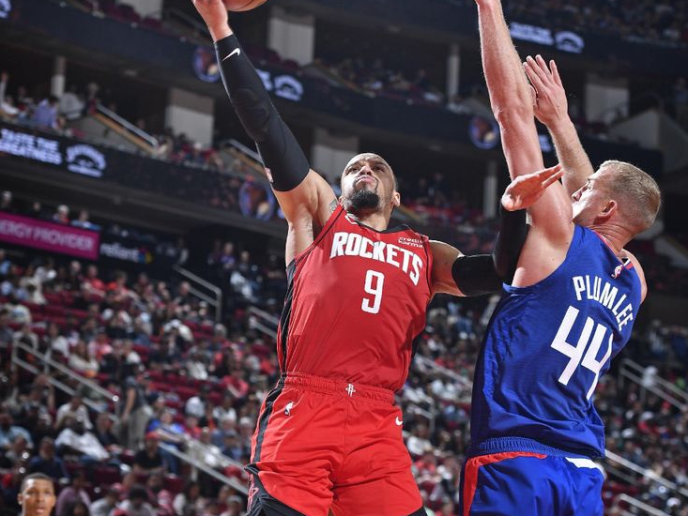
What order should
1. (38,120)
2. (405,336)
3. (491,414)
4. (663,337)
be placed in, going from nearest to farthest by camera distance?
(491,414) < (405,336) < (38,120) < (663,337)

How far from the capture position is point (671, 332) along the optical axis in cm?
2574

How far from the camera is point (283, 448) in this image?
12.3 ft

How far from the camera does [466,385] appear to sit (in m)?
19.6

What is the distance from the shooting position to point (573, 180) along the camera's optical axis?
4168 millimetres

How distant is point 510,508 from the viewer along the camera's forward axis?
3235 millimetres

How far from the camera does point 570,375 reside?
11.3 ft

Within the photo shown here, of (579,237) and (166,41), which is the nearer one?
(579,237)

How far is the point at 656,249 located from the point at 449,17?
916 centimetres

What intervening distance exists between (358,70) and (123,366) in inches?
671

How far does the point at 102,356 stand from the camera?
14.3 m

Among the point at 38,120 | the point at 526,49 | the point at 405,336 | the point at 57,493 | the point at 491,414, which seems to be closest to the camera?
the point at 491,414

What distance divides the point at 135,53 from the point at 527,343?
70.6 ft

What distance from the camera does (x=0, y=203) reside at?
781 inches

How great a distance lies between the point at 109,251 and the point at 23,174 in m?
3.12

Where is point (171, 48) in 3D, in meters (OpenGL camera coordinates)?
(-4.04, 4.90, -24.07)

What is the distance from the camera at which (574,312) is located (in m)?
3.46

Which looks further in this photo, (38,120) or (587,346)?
(38,120)

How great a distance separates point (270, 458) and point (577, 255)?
4.32 ft

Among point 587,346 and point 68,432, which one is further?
point 68,432

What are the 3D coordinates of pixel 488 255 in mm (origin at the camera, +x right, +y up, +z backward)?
(581, 9, -4136)

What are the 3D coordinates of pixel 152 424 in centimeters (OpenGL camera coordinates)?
(-231, -201, -1244)

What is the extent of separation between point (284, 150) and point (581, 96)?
29.9 m
